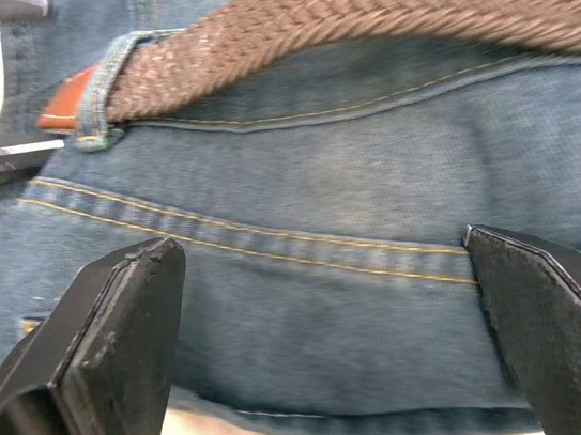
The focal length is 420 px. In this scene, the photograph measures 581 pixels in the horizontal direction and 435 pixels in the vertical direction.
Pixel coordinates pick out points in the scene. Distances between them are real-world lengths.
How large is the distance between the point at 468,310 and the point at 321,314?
0.108ft

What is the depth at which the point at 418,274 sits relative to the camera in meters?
0.101

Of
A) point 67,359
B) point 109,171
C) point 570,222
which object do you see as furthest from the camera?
point 109,171

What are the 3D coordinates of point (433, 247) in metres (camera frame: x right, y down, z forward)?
(0.035, 0.007, 0.101)

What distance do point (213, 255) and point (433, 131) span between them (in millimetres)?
64

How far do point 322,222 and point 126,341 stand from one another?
0.055 meters

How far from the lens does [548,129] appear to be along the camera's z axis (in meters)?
0.091

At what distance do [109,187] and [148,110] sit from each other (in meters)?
0.026

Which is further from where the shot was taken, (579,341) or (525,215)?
(525,215)

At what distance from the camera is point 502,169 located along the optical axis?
9.8 centimetres

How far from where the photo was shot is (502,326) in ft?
0.282

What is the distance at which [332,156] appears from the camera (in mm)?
109

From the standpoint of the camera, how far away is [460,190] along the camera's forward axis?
4.04 inches

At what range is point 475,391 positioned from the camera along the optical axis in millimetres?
88

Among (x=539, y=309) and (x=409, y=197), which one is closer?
(x=539, y=309)

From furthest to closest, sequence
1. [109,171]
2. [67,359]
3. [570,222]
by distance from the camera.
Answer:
[109,171] → [570,222] → [67,359]

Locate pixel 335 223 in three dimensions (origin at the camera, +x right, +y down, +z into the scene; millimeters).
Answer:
(11, 2, 104)

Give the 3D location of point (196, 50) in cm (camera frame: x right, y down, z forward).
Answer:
(-2.9, -5.1, 12.7)

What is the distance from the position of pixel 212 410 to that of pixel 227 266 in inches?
1.43

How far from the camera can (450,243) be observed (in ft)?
0.334

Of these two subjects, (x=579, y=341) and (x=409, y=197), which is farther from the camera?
(x=409, y=197)

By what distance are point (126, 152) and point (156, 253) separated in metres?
0.056

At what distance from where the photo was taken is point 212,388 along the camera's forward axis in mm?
105
